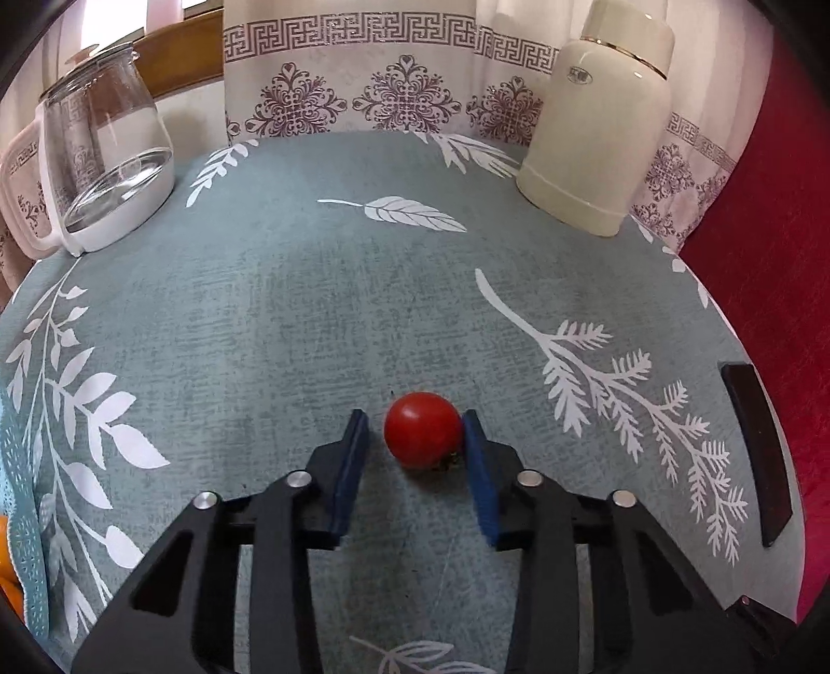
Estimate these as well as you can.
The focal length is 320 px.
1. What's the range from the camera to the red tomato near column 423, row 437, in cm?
about 10.7 cm
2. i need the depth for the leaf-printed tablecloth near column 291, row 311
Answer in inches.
about 6.1 in
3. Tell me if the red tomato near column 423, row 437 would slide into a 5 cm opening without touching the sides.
yes
